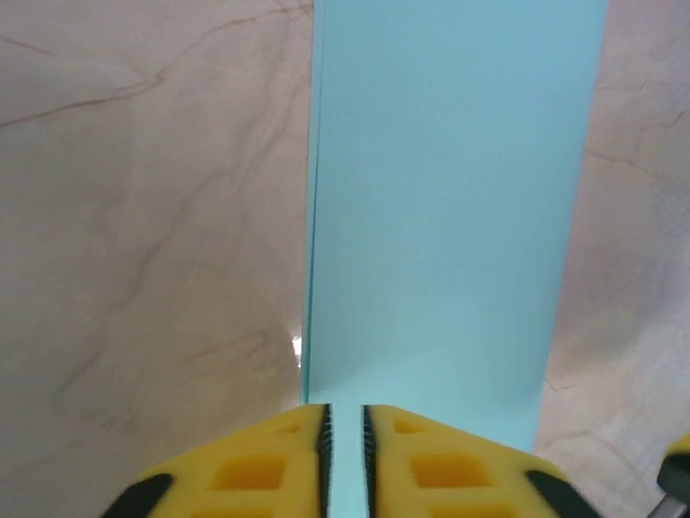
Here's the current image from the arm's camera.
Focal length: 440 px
point (567, 110) distance to camera = 0.137m.
point (314, 359) depth = 0.102m.
point (314, 359) to point (396, 325) straight line = 0.025m.
